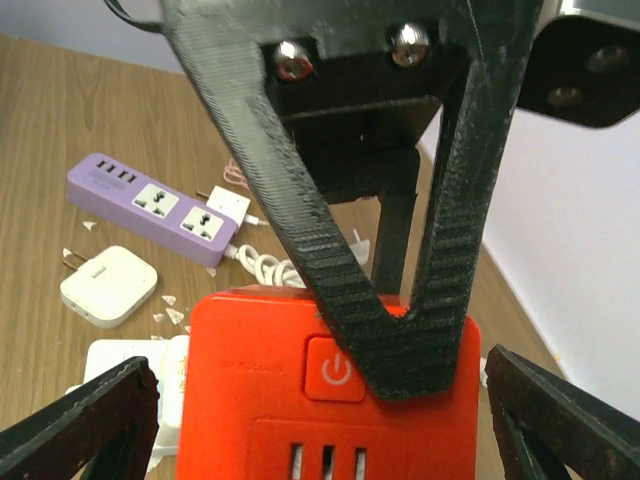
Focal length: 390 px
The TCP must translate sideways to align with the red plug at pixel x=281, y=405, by 8 mm to the left.
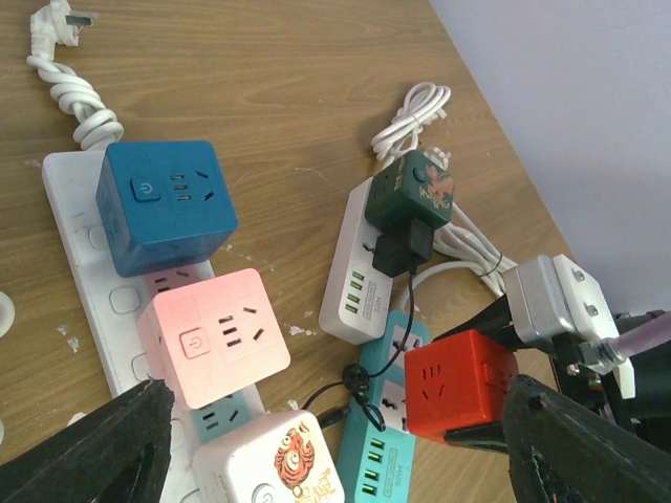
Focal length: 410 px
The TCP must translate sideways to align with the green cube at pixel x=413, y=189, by 65 mm to the right.
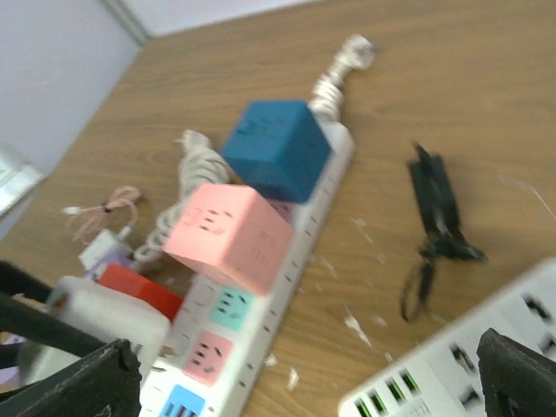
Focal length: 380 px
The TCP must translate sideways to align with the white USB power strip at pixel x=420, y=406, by 61 mm to the right.
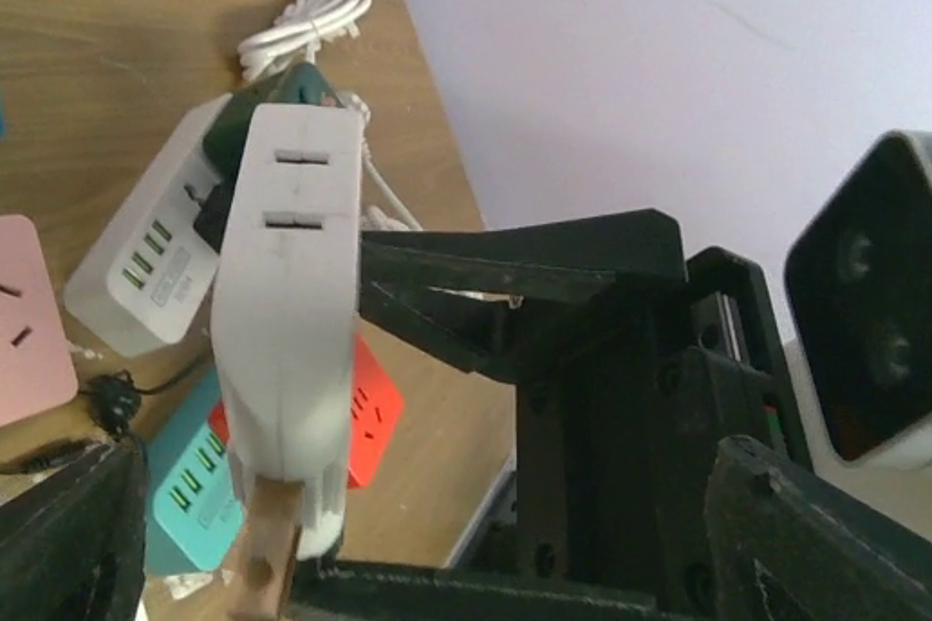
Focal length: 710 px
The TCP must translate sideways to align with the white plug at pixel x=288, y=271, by 19 mm to the left.
